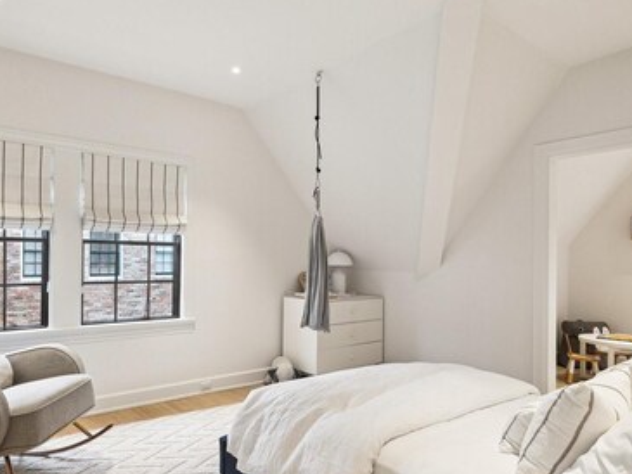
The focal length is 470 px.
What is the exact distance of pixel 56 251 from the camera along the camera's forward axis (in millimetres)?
3352

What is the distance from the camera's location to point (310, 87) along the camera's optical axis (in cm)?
383

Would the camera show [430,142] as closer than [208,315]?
Yes

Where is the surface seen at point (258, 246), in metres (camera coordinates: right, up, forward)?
(-0.59, -0.10, 4.60)

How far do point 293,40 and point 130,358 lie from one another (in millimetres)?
2756

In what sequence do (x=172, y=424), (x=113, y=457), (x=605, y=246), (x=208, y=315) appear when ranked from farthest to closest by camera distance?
(x=605, y=246) > (x=208, y=315) > (x=172, y=424) > (x=113, y=457)

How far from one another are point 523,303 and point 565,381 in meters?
1.75

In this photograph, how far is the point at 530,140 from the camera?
379cm

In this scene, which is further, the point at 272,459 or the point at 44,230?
the point at 44,230

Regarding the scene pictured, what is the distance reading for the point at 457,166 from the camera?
3659 mm

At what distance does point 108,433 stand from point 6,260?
1460mm

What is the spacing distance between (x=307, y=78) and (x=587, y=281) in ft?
13.5

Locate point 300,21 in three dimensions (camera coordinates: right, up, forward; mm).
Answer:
(-112, 1337, 2943)

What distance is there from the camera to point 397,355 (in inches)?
186

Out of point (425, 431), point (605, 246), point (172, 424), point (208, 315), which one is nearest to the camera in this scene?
point (425, 431)

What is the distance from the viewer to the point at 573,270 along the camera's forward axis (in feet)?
19.0

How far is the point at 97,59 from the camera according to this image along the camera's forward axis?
3.38 m

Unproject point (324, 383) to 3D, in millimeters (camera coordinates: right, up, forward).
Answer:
(34, -746, 2362)

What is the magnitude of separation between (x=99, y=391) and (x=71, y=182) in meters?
1.66

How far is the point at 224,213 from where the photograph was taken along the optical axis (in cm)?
435

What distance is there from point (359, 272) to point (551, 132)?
2.26 m

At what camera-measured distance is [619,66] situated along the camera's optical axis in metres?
3.36

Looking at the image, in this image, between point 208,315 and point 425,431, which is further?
point 208,315
